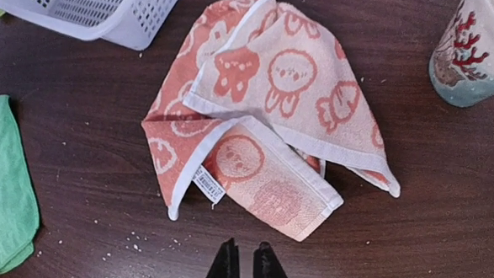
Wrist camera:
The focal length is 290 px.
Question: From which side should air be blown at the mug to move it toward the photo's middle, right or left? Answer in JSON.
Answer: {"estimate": "right"}

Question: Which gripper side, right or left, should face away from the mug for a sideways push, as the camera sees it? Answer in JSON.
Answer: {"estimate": "left"}

